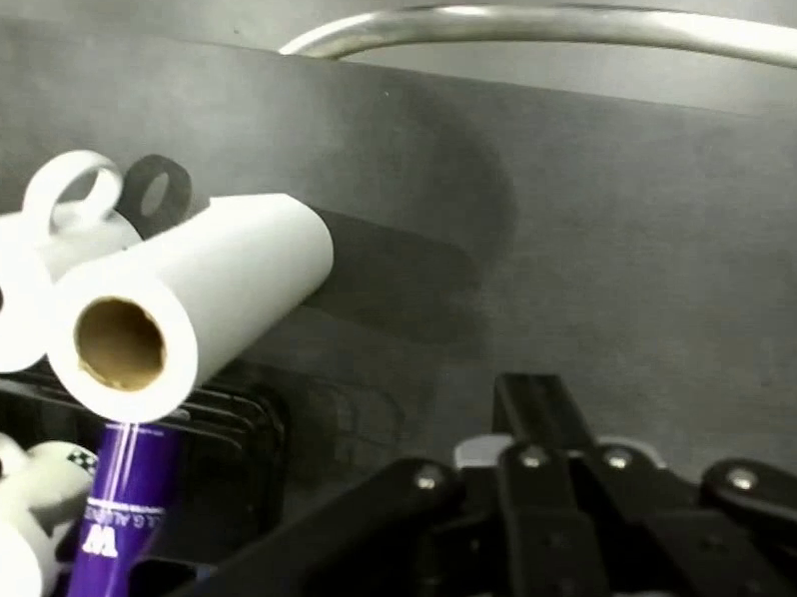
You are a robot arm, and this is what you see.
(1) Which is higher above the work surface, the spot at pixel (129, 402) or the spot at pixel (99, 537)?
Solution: the spot at pixel (129, 402)
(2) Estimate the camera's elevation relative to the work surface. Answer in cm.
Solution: about 46.1 centimetres
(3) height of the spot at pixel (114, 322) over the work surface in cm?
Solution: about 19.4 centimetres
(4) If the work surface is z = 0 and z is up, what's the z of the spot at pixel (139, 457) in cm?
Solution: about 8.7 centimetres
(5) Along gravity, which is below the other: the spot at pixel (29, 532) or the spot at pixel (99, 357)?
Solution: the spot at pixel (29, 532)
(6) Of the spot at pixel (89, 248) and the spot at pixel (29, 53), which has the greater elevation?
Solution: the spot at pixel (89, 248)
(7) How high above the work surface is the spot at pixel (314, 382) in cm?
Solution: about 0.0 centimetres
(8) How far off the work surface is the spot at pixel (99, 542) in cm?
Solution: about 11.4 centimetres
